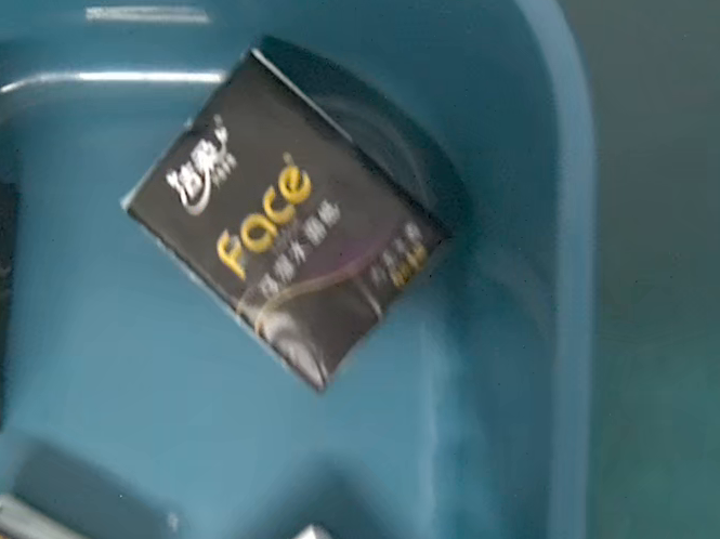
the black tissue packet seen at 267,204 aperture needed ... 6.2 centimeters
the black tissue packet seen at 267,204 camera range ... 17.0 centimeters
